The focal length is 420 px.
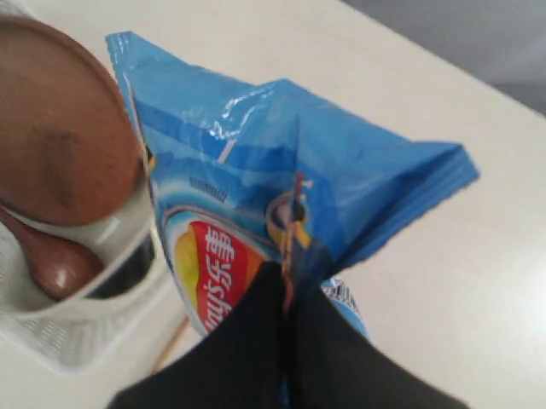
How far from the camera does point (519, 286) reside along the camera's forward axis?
0.49 meters

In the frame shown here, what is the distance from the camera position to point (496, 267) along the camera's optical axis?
1.589 ft

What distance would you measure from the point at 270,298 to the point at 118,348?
0.29 meters

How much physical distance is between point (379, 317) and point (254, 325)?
373mm

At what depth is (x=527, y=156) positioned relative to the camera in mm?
522

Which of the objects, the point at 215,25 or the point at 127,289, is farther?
the point at 215,25

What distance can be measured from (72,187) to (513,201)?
475 millimetres

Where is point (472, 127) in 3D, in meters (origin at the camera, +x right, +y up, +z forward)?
(0.234, 0.072, 0.495)

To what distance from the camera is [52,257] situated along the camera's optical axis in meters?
0.29

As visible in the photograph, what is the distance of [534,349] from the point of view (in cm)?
49.2

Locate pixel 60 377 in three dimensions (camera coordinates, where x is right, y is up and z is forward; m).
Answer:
(-0.158, -0.142, 0.317)

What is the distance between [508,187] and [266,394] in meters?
0.53

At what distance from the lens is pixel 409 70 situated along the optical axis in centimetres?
47.1

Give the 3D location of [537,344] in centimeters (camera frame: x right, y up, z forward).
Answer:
(30.9, -18.2, 49.4)

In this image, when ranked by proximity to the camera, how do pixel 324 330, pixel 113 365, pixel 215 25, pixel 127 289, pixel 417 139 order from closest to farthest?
pixel 324 330
pixel 127 289
pixel 113 365
pixel 215 25
pixel 417 139

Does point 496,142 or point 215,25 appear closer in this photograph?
point 215,25

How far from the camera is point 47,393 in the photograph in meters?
0.31

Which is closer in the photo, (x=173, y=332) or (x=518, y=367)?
(x=173, y=332)

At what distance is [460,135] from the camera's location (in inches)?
19.20

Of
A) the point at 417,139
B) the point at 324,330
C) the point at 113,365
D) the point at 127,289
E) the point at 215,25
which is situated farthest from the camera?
the point at 417,139

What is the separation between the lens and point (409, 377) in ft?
0.21

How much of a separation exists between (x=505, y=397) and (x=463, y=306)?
0.378 feet

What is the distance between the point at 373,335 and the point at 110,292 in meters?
0.27
